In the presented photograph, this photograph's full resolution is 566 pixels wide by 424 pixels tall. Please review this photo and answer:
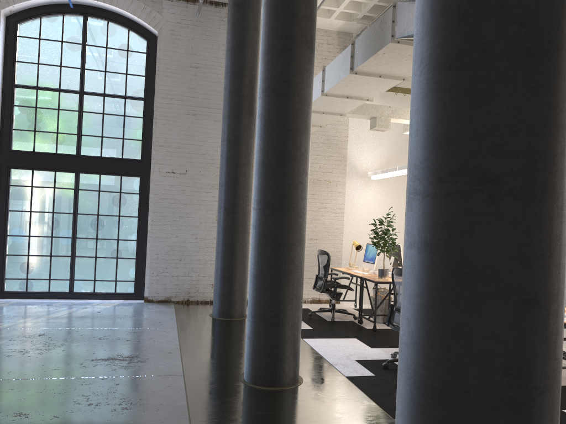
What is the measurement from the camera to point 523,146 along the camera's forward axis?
147 centimetres

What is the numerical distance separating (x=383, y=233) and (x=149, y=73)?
5055 mm

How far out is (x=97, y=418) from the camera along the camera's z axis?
11.9ft

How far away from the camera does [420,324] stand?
1605mm

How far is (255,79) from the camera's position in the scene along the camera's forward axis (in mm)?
7630

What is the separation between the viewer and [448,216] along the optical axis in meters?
1.54

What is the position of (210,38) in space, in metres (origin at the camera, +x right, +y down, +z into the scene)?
(-1.29, -3.25, 8.78)

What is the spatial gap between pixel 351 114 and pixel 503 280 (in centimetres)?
579

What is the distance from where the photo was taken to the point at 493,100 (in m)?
1.48

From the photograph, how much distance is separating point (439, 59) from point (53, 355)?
4.99 m

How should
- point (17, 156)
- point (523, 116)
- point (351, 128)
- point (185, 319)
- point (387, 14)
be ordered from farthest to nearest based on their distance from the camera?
1. point (351, 128)
2. point (17, 156)
3. point (185, 319)
4. point (387, 14)
5. point (523, 116)

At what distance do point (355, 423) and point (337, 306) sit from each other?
5324 mm

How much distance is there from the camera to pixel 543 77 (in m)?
1.47

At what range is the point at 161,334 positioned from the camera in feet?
20.6

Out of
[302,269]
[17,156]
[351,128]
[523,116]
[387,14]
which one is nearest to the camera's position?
[523,116]

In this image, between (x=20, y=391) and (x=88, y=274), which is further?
(x=88, y=274)

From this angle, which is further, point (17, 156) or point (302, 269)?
point (17, 156)

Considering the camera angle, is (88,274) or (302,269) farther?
(88,274)

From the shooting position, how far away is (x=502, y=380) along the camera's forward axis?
146 centimetres

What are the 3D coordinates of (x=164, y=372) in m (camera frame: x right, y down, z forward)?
(-1.15, 1.48, 4.76)

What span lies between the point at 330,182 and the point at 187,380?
18.3 ft

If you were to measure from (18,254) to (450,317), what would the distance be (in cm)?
848

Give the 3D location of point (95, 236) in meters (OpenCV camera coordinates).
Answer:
(-3.30, 0.29, 8.64)
